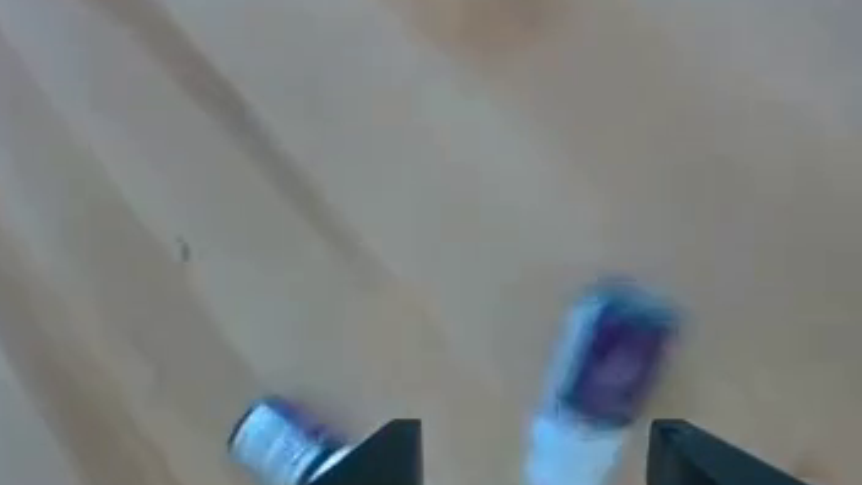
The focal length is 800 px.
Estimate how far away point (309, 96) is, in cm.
18.8
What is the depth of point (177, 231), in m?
0.21
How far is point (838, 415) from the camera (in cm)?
14.1
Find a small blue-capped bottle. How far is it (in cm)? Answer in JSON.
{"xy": [277, 442], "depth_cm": 18.4}
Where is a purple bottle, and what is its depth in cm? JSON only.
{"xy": [601, 388], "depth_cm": 15.6}
